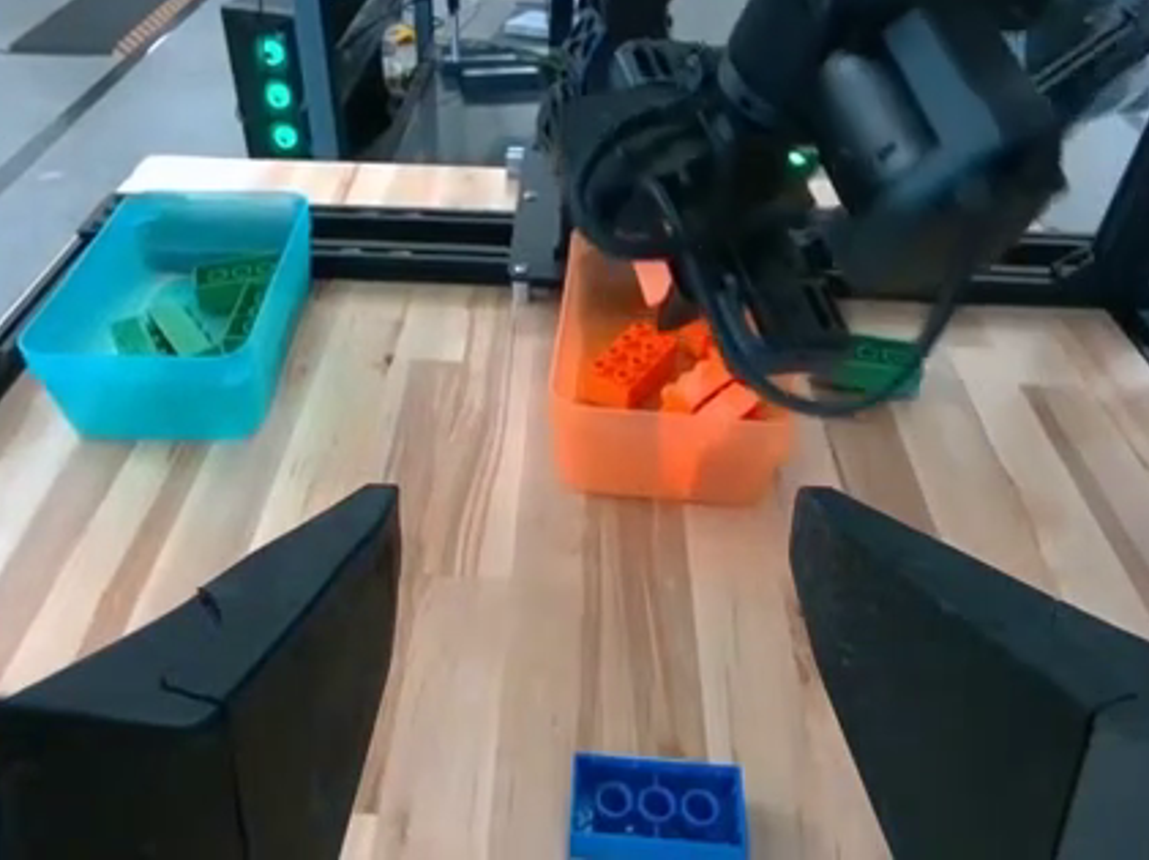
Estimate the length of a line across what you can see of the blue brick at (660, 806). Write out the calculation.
Real size ≈ 6.4 cm
Edges: (571, 806), (743, 806)
Size in the image = 743 - 571 = 172 px
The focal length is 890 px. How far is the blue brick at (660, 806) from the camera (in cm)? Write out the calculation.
Distance = focal length * real size / size in the image = 890 * 6.4 / 172 = 33.1 cm
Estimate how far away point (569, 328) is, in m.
0.523
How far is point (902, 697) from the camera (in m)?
0.082
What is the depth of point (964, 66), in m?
0.265
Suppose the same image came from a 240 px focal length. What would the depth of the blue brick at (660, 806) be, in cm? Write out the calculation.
Distance = focal length * real size / size in the image = 240 * 6.4 / 172 = 8.9 cm
